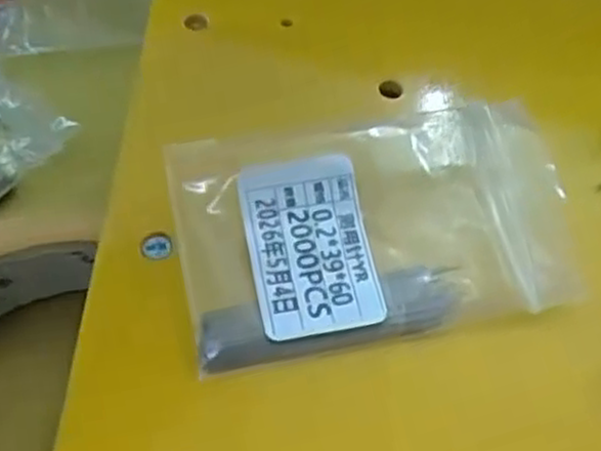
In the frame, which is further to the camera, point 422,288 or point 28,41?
point 28,41

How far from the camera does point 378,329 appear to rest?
0.128 meters

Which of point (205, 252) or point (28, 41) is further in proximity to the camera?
point (28, 41)

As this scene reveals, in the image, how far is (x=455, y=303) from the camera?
132 millimetres

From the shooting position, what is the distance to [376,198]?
0.136m

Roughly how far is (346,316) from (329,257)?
0.011 metres

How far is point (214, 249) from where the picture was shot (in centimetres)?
12.9

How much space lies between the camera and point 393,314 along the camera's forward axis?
0.128m

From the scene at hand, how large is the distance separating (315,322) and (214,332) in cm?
1.6

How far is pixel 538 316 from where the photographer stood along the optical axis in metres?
0.133

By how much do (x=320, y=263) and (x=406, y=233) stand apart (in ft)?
0.054

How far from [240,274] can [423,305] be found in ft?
0.100

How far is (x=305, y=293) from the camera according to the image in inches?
5.04

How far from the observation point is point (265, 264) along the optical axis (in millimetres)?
129

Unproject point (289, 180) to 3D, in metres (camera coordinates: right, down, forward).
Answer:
(-0.002, -0.008, 0.134)

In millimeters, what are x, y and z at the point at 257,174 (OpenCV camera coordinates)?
(-7, -9, 133)

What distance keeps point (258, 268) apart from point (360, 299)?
0.058ft

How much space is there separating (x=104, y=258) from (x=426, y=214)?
5.5 cm

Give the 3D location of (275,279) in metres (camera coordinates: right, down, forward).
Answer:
(-0.004, 0.009, 0.128)

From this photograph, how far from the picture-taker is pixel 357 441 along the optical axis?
0.420 feet
